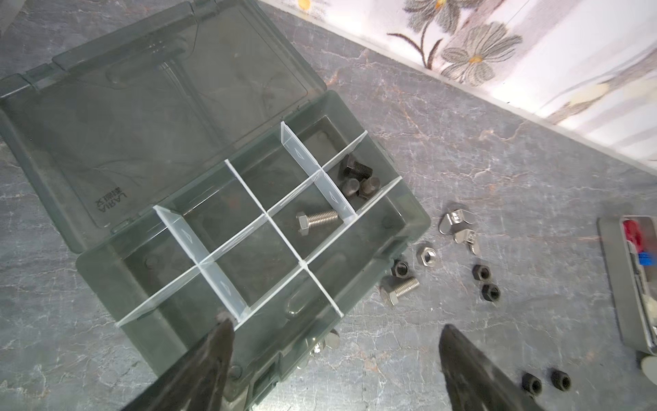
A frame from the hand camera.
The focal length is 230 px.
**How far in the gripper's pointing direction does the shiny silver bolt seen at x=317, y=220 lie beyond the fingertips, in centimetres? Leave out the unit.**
17.9

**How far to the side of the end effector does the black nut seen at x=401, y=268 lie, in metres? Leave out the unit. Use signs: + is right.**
+0.089

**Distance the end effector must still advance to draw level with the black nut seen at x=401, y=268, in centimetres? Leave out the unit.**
17.3

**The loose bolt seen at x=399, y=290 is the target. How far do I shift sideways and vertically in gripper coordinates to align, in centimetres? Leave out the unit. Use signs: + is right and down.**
[+8.2, +13.3]

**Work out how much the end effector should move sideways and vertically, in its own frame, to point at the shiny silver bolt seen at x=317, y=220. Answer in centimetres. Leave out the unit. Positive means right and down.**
[-2.0, +5.4]

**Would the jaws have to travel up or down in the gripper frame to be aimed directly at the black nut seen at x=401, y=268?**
down

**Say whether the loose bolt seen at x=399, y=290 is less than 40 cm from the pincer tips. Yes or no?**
yes

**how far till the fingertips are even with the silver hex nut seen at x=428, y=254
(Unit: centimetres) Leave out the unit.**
19.4

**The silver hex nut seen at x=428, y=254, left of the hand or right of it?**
right

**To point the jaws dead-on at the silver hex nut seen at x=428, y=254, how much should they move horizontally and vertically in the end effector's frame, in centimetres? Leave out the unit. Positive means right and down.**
[+13.2, +11.6]

